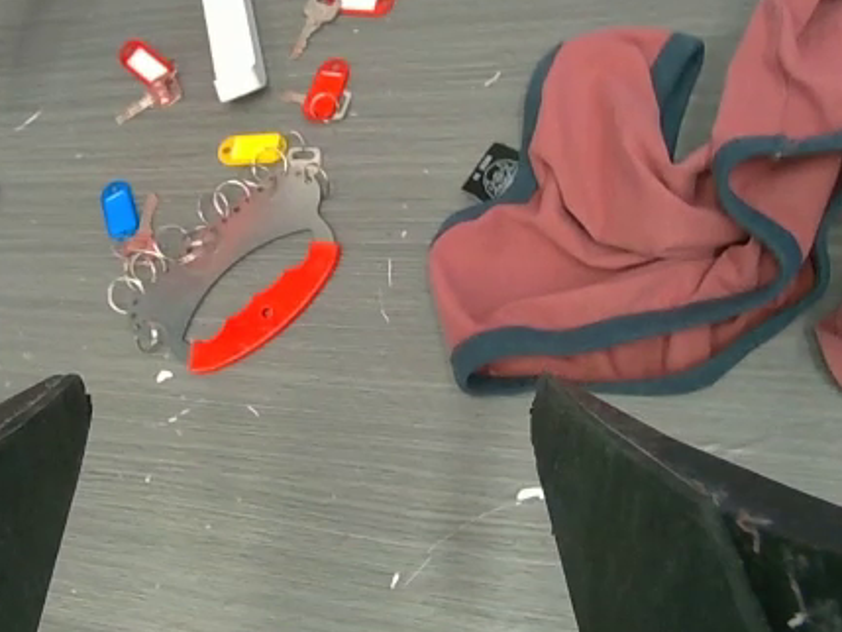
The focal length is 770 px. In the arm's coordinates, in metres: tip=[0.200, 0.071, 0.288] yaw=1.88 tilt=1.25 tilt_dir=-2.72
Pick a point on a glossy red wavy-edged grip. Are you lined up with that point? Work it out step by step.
Glossy red wavy-edged grip: pixel (273, 311)
Where the gripper would land, going straight down: (475, 514)
Gap right in the image ≈ -0.111 m
Gap up in the image ≈ 0.119 m
Image right, in the arm's axes = (cos(yaw), sin(yaw)) = (cos(1.88), sin(1.88)) = (-0.304, 0.953)
Image up, in the arm's axes = (-sin(yaw), cos(yaw)) = (-0.953, -0.304)
Move = gap right × image right + gap up × image up = -0.111 × (-0.304, 0.953) + 0.119 × (-0.953, -0.304) = (-0.080, -0.142) m
Target = tip + move = (0.200, 0.071) + (-0.080, -0.142) = (0.120, -0.071) m
Length of the move = √((-0.080)² + (-0.142)²) = 0.163 m
Lined up (within 0.02 m)? 0.163 ≥ 0.02, so no
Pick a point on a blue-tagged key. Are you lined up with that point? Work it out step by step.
Blue-tagged key: pixel (120, 212)
Where the gripper would land, going straight down: (475, 514)
Gap right in the image ≈ -0.222 m
Gap up in the image ≈ 0.200 m
Image right, in the arm's axes = (cos(yaw), sin(yaw)) = (cos(1.88), sin(1.88)) = (-0.304, 0.953)
Image up, in the arm's axes = (-sin(yaw), cos(yaw)) = (-0.953, -0.304)
Move = gap right × image right + gap up × image up = -0.222 × (-0.304, 0.953) + 0.200 × (-0.953, -0.304) = (-0.123, -0.272) m
Target = tip + move = (0.200, 0.071) + (-0.123, -0.272) = (0.077, -0.201) m
Length of the move = √((-0.123)² + (-0.272)²) = 0.299 m
Lined up (within 0.02 m)? 0.299 ≥ 0.02, so no
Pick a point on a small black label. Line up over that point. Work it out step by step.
Small black label: pixel (491, 179)
Where the gripper would land, going straight down: (475, 514)
Gap right in the image ≈ 0.023 m
Gap up in the image ≈ 0.186 m
Image right, in the arm's axes = (cos(yaw), sin(yaw)) = (cos(1.88), sin(1.88)) = (-0.304, 0.953)
Image up, in the arm's axes = (-sin(yaw), cos(yaw)) = (-0.953, -0.304)
Move = gap right × image right + gap up × image up = 0.023 × (-0.304, 0.953) + 0.186 × (-0.953, -0.304) = (-0.184, -0.035) m
Target = tip + move = (0.200, 0.071) + (-0.184, -0.035) = (0.016, 0.036) m
Length of the move = √((-0.184)² + (-0.035)²) = 0.187 m
Already lined up (within 0.02 m)? 0.187 ≥ 0.02, so no
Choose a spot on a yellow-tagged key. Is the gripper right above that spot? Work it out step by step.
Yellow-tagged key: pixel (252, 146)
Where the gripper would land, going straight down: (475, 514)
Gap right in the image ≈ -0.128 m
Gap up in the image ≈ 0.235 m
Image right, in the arm's axes = (cos(yaw), sin(yaw)) = (cos(1.88), sin(1.88)) = (-0.304, 0.953)
Image up, in the arm's axes = (-sin(yaw), cos(yaw)) = (-0.953, -0.304)
Move = gap right × image right + gap up × image up = -0.128 × (-0.304, 0.953) + 0.235 × (-0.953, -0.304) = (-0.185, -0.193) m
Target = tip + move = (0.200, 0.071) + (-0.185, -0.193) = (0.015, -0.122) m
Length of the move = √((-0.185)² + (-0.193)²) = 0.267 m
Lined up (within 0.02 m)? 0.267 ≥ 0.02, so no
